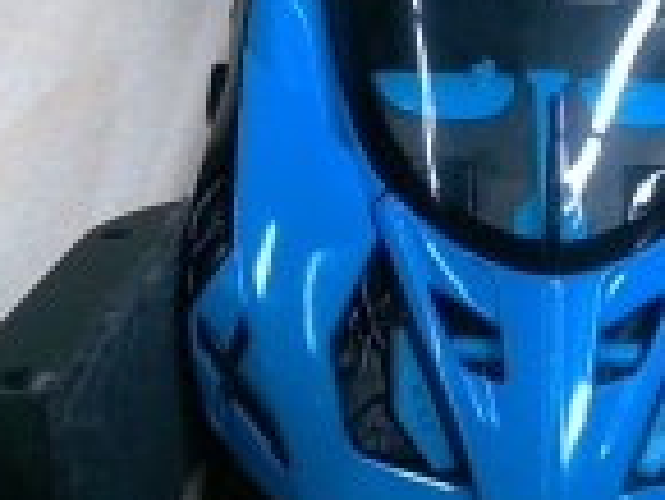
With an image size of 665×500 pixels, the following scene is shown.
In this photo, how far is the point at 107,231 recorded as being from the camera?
0.088m

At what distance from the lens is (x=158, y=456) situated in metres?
0.081

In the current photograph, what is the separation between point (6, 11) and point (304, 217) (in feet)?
0.237

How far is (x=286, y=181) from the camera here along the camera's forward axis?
0.083 m

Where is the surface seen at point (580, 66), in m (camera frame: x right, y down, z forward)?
(0.021, -0.016, 0.082)

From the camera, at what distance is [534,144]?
0.081 meters

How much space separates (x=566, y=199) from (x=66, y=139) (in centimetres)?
7.0

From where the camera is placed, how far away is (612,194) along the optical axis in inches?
3.12

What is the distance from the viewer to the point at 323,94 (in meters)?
0.085

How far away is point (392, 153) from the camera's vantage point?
83 millimetres

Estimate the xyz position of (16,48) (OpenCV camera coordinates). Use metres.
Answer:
(-0.040, -0.026, 0.132)

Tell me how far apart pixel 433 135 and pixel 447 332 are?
17mm

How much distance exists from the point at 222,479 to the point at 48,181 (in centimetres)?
5.4

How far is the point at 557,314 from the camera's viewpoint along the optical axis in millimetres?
76

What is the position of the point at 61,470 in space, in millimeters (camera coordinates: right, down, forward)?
(-17, 14, 65)

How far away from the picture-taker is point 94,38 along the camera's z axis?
0.131 metres

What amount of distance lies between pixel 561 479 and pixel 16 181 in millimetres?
75
